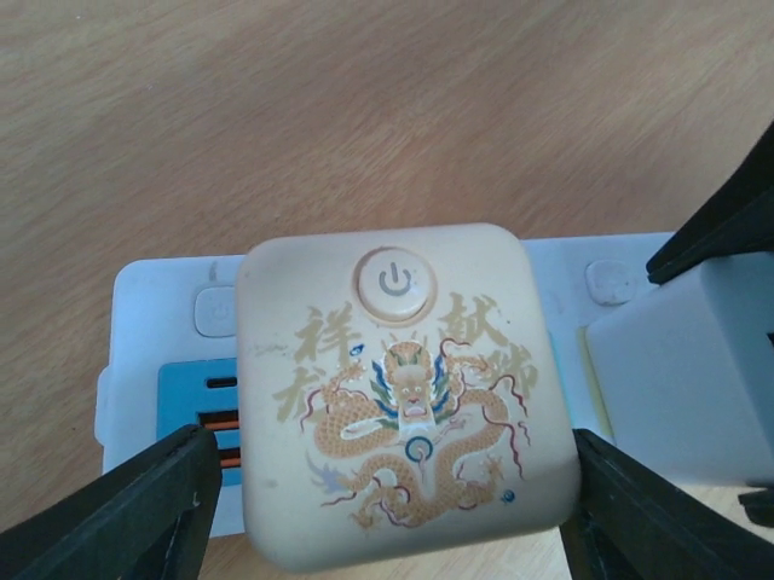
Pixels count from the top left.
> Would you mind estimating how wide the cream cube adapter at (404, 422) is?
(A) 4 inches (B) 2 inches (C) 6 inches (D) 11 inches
(B) 2 inches
